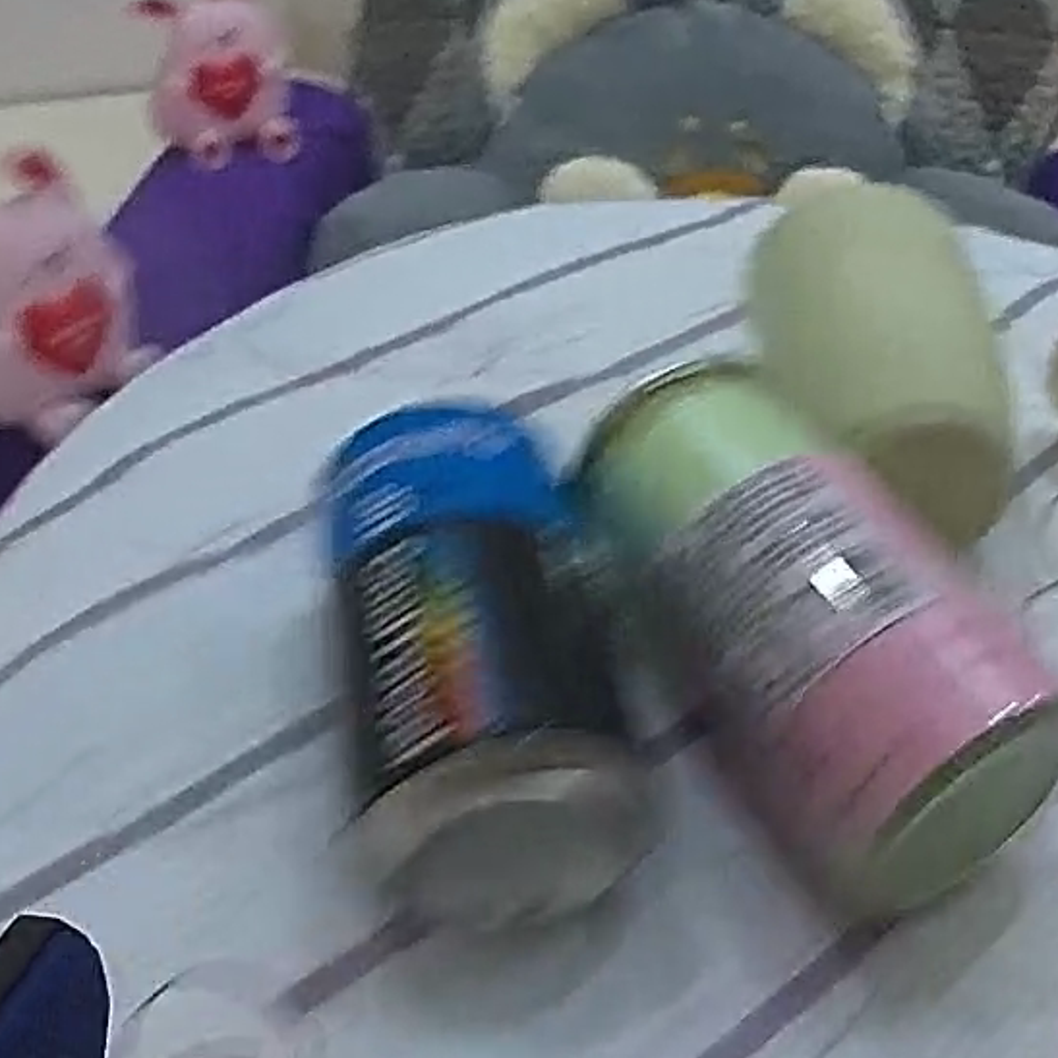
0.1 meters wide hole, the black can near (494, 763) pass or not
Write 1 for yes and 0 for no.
1
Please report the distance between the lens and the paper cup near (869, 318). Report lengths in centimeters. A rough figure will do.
33 centimeters
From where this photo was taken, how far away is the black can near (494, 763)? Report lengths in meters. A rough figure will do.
0.22 meters
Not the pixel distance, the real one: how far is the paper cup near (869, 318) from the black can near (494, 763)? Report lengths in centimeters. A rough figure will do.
19 centimeters
